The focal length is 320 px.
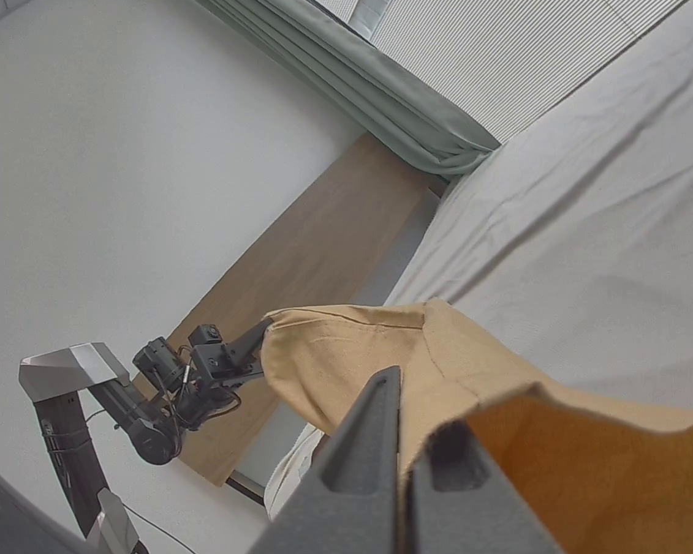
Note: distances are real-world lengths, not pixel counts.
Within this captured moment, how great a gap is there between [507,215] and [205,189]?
3.417 feet

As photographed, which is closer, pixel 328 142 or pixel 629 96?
pixel 629 96

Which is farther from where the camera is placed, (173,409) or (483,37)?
(483,37)

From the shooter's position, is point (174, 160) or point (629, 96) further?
point (174, 160)

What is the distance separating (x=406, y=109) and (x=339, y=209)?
20.02 inches

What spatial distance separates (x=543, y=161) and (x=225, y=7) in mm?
1642

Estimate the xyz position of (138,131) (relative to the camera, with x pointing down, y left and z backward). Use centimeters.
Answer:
(-53.3, 86.9, -110.3)

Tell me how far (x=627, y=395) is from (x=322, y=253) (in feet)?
3.361

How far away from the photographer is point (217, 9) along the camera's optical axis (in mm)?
1271

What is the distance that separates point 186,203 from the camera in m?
1.107

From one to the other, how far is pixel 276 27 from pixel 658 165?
151.9cm

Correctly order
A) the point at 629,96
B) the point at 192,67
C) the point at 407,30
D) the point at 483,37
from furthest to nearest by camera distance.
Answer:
the point at 192,67 > the point at 407,30 > the point at 483,37 > the point at 629,96

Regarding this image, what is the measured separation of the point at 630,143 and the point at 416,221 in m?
0.964

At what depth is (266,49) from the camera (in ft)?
4.327

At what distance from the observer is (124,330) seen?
956 millimetres

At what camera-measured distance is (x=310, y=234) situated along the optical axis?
46.31 inches

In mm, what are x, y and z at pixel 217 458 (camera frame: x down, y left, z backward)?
(554, 395, -909)

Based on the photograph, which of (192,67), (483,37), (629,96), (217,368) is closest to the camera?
(217,368)

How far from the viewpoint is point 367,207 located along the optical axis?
127.2 cm

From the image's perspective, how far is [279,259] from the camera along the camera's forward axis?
1125mm

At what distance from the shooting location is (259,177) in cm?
120.8

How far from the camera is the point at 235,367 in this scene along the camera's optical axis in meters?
0.408

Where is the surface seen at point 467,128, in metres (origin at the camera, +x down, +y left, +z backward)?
(-0.609, -0.495, -1.152)
